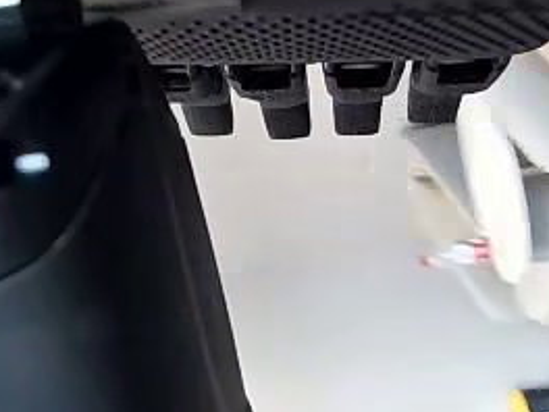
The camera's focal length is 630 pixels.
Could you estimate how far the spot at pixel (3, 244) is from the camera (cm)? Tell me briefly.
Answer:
4.8 centimetres or so.
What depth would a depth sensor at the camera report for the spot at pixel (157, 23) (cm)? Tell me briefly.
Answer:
Looks like 7.3 centimetres.
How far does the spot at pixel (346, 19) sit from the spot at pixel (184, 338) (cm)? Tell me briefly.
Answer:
4.3 centimetres or so.
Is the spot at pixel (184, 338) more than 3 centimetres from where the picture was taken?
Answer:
Yep.
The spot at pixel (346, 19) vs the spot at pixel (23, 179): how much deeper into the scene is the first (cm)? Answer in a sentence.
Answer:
The spot at pixel (346, 19) sits 2.9 centimetres further back.
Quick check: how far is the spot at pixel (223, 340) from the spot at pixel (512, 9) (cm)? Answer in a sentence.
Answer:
They're about 5.1 centimetres apart.
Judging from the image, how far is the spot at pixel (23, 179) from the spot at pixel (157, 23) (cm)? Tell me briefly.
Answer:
Around 3.2 centimetres.
